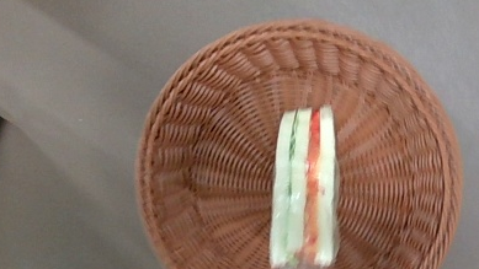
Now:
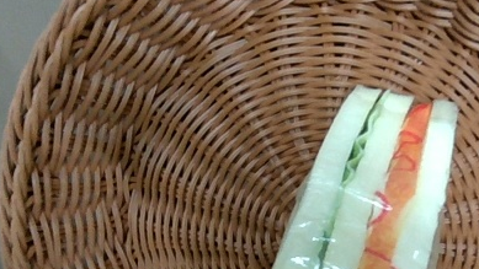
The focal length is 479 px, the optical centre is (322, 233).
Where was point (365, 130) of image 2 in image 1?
[293, 134]
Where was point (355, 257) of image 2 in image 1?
[303, 189]
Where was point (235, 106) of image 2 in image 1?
[232, 139]
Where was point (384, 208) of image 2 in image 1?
[309, 165]
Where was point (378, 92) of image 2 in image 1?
[294, 113]
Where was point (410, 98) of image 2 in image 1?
[310, 110]
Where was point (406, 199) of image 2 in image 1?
[317, 159]
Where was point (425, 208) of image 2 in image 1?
[326, 160]
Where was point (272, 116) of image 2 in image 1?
[251, 138]
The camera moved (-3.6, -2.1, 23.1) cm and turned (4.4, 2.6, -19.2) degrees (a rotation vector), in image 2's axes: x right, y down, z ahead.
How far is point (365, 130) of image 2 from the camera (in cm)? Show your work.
In image 1: (293, 134)
Lens distortion: small
Without the rotation = (293, 134) rotated by (-4.4, -2.6, 19.2) degrees = (300, 163)
Disparity in x = 300 - 365 = -65 px
Pixels from centre = 300 - 322 = -22 px
Depth = (focal length * move right - pixels from centre * move ahead) / disparity = (479 * (-3.6) - (-22) * 23.1) / (-65) = (-1724.4 - (-508.2)) / (-65) = -1216.2 / (-65) = 18.7 cm
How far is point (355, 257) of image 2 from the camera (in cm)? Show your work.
In image 1: (303, 189)
Lens distortion: small
Without the rotation = (303, 189) rotated by (-4.4, -2.6, 19.2) degrees = (291, 218)
Disparity in x = 291 - 355 = -64 px
Pixels from centre = 291 - 322 = -31 px
Depth = (focal length * move right - pixels from centre * move ahead) / disparity = (479 * (-3.6) - (-31) * 23.1) / (-64) = (-1724.4 - (-716.1)) / (-64) = -1008.3 / (-64) = 15.8 cm
